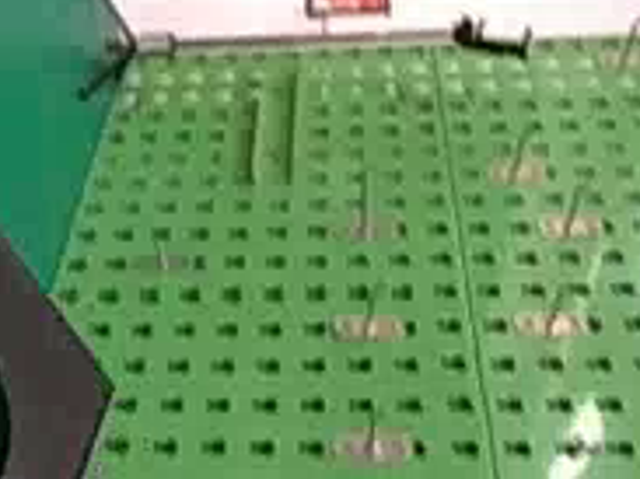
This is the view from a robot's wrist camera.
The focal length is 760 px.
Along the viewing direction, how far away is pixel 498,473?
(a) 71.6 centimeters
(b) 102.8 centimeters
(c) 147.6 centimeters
a
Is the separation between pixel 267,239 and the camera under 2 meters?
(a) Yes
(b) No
a
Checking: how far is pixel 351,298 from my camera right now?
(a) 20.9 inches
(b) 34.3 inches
b
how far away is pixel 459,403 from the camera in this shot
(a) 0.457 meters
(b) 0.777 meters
b
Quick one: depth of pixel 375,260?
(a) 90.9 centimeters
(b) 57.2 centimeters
a
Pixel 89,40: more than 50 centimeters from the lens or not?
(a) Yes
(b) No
a
